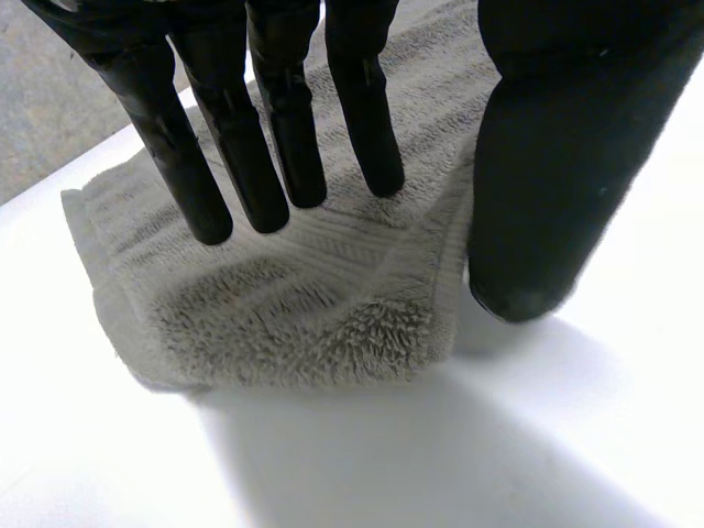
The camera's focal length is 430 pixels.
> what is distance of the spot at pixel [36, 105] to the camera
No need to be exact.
approximately 539 mm
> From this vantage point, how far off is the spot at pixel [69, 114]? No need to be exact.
approximately 561 mm
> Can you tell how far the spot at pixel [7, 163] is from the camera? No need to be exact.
approximately 541 mm
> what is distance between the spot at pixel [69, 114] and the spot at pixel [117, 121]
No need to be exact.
approximately 55 mm
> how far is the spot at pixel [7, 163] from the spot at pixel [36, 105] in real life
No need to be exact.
approximately 83 mm
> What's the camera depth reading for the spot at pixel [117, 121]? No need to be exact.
approximately 593 mm
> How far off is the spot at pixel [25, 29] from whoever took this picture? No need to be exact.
approximately 511 mm
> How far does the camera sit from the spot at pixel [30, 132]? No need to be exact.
approximately 544 mm
